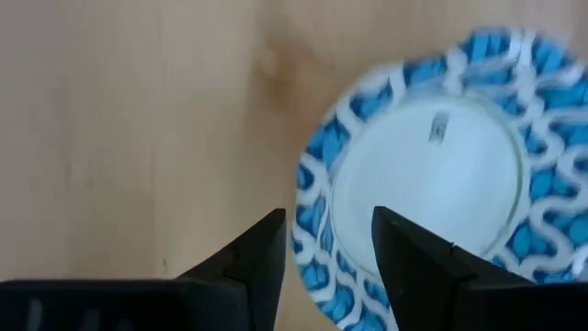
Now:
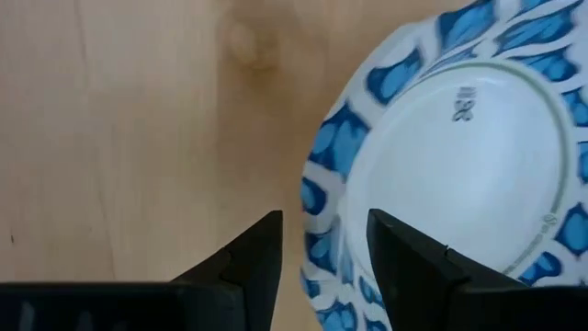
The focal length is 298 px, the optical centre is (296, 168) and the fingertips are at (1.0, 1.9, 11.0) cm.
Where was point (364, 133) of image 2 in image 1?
[345, 137]
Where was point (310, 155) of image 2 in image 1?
[306, 148]
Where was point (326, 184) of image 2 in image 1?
[314, 170]
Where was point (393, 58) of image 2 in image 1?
[371, 87]
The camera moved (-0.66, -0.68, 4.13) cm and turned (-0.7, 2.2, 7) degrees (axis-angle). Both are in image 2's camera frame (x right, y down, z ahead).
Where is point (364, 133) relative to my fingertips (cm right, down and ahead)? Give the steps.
Same point in image 1: (345, 137)
Lens distortion: small
With the camera's turn undone = (345, 137) rotated by (0.7, -2.2, -7) degrees = (329, 128)
Shift in x = 329 - 364 = -35 px
Pixels from centre = 329 - 296 = 33 px
Depth = (focal length * move right - pixels from centre * move ahead) / shift = (298 * (-0.66) - 33 * 4.13) / (-35) = (-196.68 - 136.29) / (-35) = -332.97 / (-35) = 9.5 cm
Right of the camera = (x - centre x) * depth / focal length = (364 - 296) * 9.5 / 298 = 2.2 cm
Down from the camera = (y - centre y) * depth / focal length = (133 - 168) * 9.5 / 298 = -1.1 cm
From the fingertips = (right, down, depth) - fingertips = (2.2, -1.1, 9.5) - (1.0, 1.9, 11.0) = (1.2, -3.0, -1.5) cm
Between the fingers? no
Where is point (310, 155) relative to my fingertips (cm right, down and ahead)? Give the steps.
Same point in image 1: (306, 148)
Lens distortion: small
With the camera's turn undone = (306, 148) rotated by (0.7, -2.2, -7) degrees = (292, 144)
Shift in x = 292 - 310 = -18 px
Pixels from centre = 292 - 296 = -4 px
Depth = (focal length * move right - pixels from centre * move ahead) / shift = (298 * (-0.66) - (-4) * 4.13) / (-18) = (-196.68 - (-16.52)) / (-18) = -180.16 / (-18) = 10.0 cm
Right of the camera = (x - centre x) * depth / focal length = (310 - 296) * 10.0 / 298 = 0.5 cm
Down from the camera = (y - centre y) * depth / focal length = (155 - 168) * 10.0 / 298 = -0.4 cm
From the fingertips = (right, down, depth) - fingertips = (0.5, -0.4, 10.0) - (1.0, 1.9, 11.0) = (-0.5, -2.3, -1.0) cm
Between the fingers? no
